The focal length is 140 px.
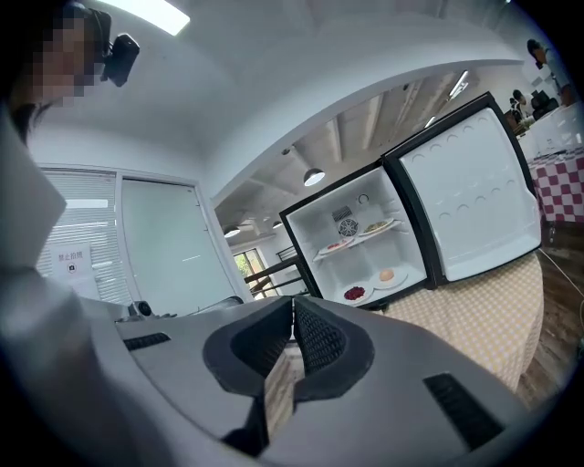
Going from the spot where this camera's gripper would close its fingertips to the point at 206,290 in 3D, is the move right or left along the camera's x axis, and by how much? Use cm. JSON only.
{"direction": "left", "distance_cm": 88.1}

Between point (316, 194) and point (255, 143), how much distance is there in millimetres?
1470

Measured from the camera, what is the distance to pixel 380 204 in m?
0.54

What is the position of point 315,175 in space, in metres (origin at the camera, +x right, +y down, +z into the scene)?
(0.503, -1.218, 2.930)

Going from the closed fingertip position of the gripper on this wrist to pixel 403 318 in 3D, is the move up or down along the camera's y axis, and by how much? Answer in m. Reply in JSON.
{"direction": "down", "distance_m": 0.223}

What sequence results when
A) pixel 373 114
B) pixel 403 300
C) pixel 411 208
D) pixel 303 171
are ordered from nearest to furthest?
pixel 411 208, pixel 403 300, pixel 373 114, pixel 303 171

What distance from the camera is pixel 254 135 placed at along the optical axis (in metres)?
1.48

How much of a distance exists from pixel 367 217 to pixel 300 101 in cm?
153.4

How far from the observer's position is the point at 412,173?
0.965 feet

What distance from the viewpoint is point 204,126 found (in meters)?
1.80

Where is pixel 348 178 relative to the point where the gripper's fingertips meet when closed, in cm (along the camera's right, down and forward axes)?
(19.1, -22.5, 31.8)

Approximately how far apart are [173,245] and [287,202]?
13.937ft

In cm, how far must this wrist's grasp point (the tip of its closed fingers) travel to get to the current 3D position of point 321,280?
44.3

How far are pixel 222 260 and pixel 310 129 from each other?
1856 millimetres

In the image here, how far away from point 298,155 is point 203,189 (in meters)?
3.22

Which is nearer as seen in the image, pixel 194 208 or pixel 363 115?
pixel 194 208

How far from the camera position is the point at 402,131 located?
3557mm

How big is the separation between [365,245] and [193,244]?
63.24 inches

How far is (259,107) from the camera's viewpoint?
1415 mm

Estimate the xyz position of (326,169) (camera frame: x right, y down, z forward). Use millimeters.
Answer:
(1378, -2511, 5317)

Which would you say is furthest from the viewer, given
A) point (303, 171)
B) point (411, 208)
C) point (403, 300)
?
point (303, 171)

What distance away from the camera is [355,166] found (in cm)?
483.8

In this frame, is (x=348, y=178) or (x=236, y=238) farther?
(x=236, y=238)

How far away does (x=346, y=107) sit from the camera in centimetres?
116.0

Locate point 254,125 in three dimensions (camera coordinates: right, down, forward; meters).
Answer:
(-0.486, -1.328, 1.469)

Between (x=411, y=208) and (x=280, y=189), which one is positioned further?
(x=280, y=189)

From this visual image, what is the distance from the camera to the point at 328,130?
3.48 m
